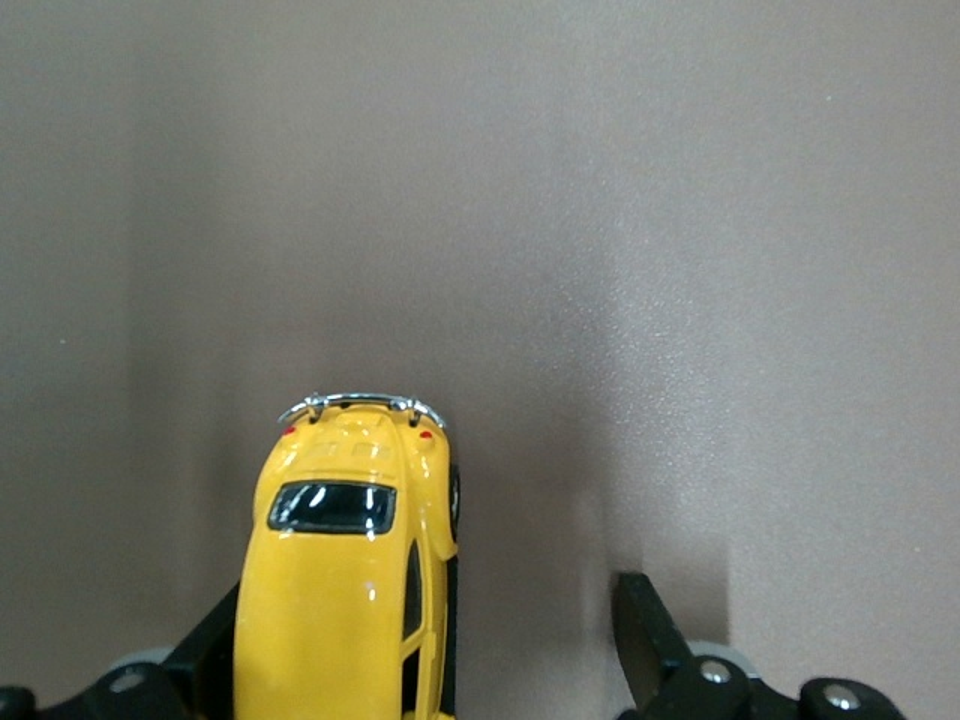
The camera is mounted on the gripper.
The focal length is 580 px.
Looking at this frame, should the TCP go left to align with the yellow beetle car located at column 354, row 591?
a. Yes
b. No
a
